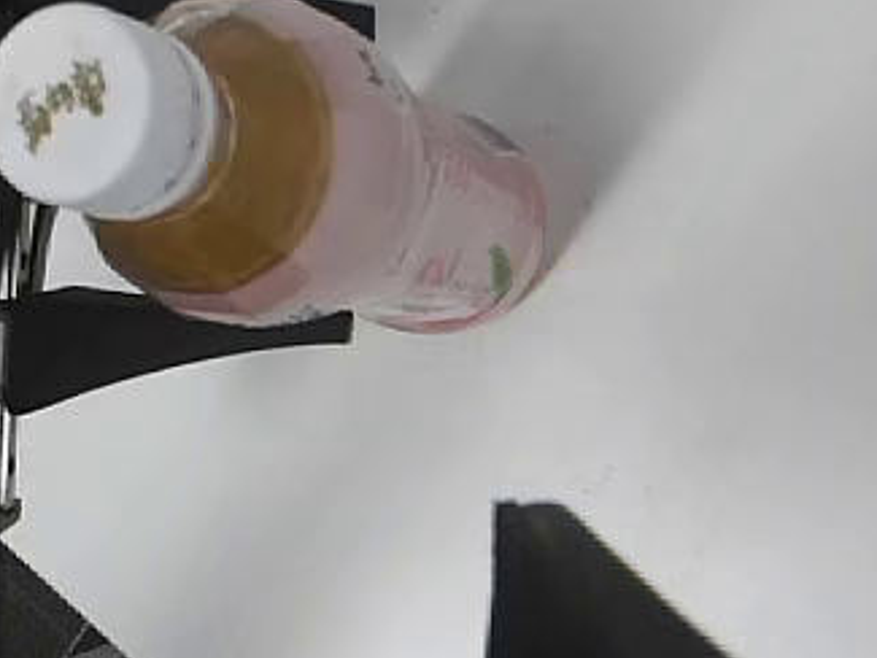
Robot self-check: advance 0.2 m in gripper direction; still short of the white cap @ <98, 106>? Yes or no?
no

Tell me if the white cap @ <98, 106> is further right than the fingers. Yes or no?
no

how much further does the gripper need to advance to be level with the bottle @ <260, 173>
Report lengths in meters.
~0.129 m

